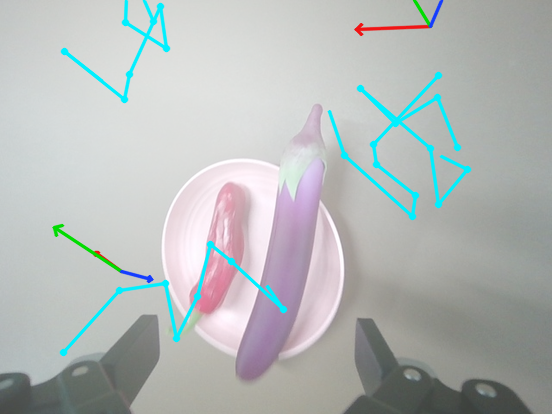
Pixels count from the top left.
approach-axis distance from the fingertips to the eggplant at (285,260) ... 104 mm
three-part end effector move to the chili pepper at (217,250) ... left by 49 mm, up by 10 mm, forward by 161 mm
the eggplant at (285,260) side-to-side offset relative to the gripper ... right by 15 mm
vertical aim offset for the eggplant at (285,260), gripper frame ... up by 14 mm
